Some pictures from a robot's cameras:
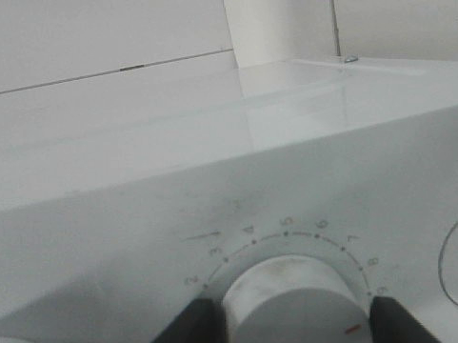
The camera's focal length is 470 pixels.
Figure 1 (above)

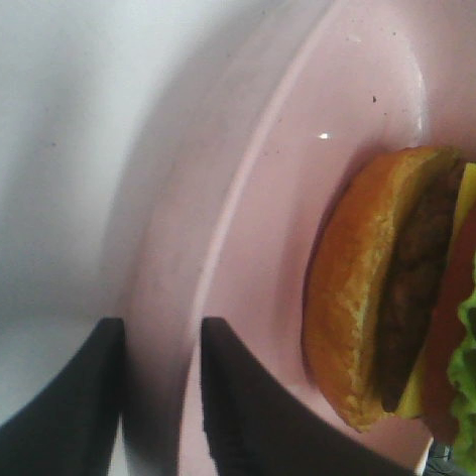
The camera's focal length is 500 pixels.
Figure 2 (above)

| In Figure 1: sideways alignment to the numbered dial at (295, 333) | 0.002 metres right |
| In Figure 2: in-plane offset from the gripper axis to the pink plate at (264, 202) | 0.030 metres right, 0.026 metres up |
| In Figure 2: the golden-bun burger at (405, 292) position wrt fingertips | 0.069 metres right, 0.002 metres up, 0.025 metres forward |
